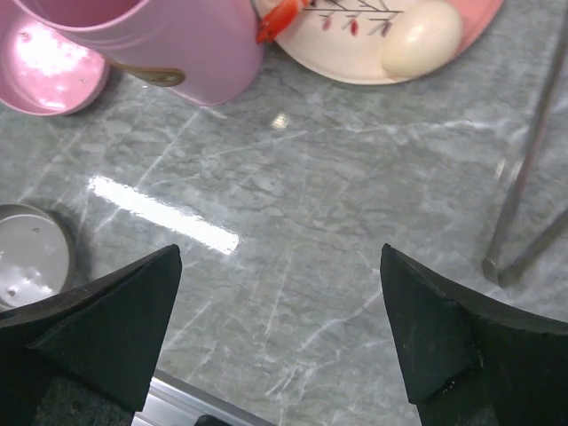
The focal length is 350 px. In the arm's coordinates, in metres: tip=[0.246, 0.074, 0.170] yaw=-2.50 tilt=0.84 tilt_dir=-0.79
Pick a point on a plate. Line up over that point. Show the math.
Plate: at (355, 62)
Spot straight below the gripper: (313, 222)
Error right in the picture ≈ 0.034 m
Error up in the picture ≈ 0.134 m
Picture right, in the arm's axes = (cos(yaw), sin(yaw)) = (cos(-2.50), sin(-2.50)) = (-0.801, -0.598)
Picture up, in the arm's axes = (-sin(yaw), cos(yaw)) = (0.598, -0.801)
Move = error right × picture right + error up × picture up = 0.034 × (-0.801, -0.598) + 0.134 × (0.598, -0.801) = (0.053, -0.128) m
Target = tip + move = (0.246, 0.074) + (0.053, -0.128) = (0.299, -0.054) m
Distance to move = √(0.053² + (-0.128)²) = 0.139 m
Lined up before moving (within 0.02 m)? 0.139 ≥ 0.02, so no
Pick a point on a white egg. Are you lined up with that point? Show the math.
White egg: at (422, 37)
Spot straight below the gripper: (313, 222)
Error right in the picture ≈ 0.081 m
Error up in the picture ≈ 0.139 m
Picture right, in the arm's axes = (cos(yaw), sin(yaw)) = (cos(-2.50), sin(-2.50)) = (-0.801, -0.598)
Picture up, in the arm's axes = (-sin(yaw), cos(yaw)) = (0.598, -0.801)
Move = error right × picture right + error up × picture up = 0.081 × (-0.801, -0.598) + 0.139 × (0.598, -0.801) = (0.018, -0.160) m
Target = tip + move = (0.246, 0.074) + (0.018, -0.160) = (0.264, -0.086) m
Distance to move = √(0.018² + (-0.160)²) = 0.161 m
Lined up (within 0.02 m)? 0.161 ≥ 0.02, so no
